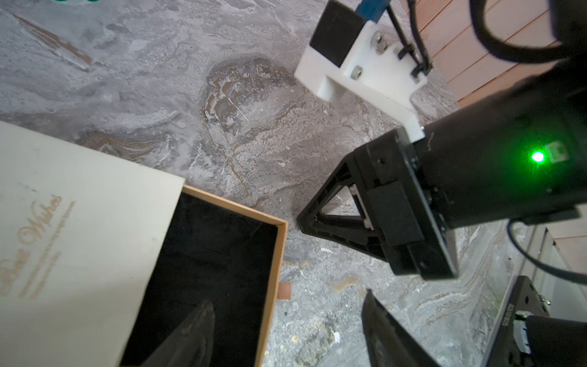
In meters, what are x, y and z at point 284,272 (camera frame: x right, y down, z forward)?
(-0.003, 0.064, 0.167)

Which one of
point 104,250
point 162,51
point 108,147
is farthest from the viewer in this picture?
point 162,51

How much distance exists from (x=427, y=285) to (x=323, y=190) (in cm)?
19.0

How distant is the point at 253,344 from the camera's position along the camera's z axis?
131 mm

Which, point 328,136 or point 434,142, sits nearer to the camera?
point 434,142

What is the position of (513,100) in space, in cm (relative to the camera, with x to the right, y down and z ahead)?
(9.7, -3.5, 8.8)

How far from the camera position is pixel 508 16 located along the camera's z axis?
392 mm

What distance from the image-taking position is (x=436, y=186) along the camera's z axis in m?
0.102

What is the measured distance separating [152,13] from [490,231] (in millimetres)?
524

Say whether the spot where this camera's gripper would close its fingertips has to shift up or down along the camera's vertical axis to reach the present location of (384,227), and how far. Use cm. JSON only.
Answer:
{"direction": "up", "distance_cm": 3.2}

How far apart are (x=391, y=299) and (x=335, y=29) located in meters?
0.224

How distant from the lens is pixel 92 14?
0.160 m

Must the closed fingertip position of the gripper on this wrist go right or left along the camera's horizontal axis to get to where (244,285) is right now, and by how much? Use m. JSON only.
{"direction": "left", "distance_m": 0.029}

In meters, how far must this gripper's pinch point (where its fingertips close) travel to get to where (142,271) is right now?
0.073

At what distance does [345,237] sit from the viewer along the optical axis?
147 millimetres

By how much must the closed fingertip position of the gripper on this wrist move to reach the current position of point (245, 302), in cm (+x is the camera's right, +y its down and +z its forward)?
(-2.8, 2.0, 3.9)

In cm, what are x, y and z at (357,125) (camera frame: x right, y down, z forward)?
(9.0, -7.4, 26.4)

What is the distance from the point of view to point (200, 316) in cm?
8.1

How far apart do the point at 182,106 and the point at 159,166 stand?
5.3 cm

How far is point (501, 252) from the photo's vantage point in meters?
0.335

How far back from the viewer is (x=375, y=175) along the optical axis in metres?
0.105

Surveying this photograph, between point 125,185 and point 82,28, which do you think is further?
point 82,28

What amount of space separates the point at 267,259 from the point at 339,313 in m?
0.086

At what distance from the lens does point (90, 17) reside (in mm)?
159

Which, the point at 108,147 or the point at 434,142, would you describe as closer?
the point at 434,142

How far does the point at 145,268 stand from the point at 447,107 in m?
0.525

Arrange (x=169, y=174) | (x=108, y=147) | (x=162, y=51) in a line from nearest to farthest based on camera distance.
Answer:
(x=169, y=174) → (x=108, y=147) → (x=162, y=51)
